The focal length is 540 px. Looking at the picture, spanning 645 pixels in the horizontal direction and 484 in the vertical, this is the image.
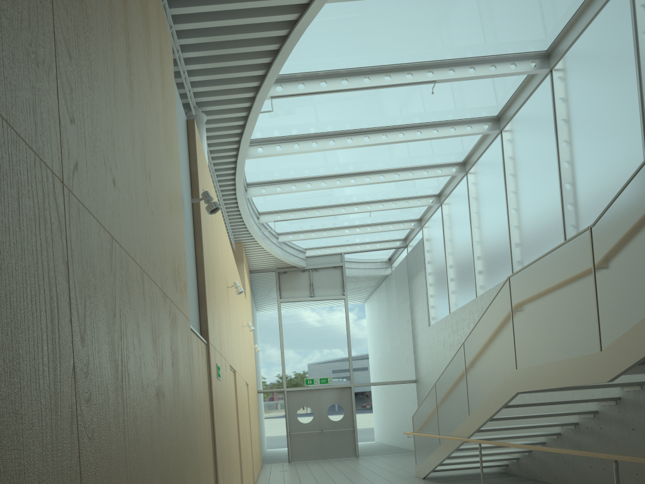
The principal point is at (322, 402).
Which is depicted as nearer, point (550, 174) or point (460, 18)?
point (460, 18)

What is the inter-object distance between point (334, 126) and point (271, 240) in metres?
4.93

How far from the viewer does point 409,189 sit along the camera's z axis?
473 inches

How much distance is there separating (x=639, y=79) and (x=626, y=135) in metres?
0.55

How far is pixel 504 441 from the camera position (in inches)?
390

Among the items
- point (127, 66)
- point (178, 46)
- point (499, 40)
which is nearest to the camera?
point (127, 66)

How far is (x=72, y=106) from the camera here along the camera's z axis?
5.60 feet

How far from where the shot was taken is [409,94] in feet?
26.4

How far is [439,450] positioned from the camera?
8.71m

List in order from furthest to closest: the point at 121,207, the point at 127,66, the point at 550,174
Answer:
the point at 550,174 > the point at 127,66 > the point at 121,207

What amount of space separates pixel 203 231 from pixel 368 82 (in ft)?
14.1

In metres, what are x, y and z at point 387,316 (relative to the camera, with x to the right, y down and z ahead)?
(1.92, -2.57, 15.93)

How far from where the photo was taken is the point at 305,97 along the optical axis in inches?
305

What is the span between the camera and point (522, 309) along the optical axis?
5.51m

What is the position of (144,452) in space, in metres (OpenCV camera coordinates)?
(-0.77, 0.22, 2.31)

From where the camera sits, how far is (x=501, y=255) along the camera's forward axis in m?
9.56

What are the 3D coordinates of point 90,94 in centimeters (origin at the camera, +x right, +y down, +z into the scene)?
(-83, -110, 190)

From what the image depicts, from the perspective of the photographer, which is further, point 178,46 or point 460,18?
point 460,18

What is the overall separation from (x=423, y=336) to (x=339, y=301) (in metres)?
2.77

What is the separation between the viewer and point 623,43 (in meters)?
6.04

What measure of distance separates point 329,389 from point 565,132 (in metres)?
9.62

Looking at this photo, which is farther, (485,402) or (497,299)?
(485,402)

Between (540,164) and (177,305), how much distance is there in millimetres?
6917
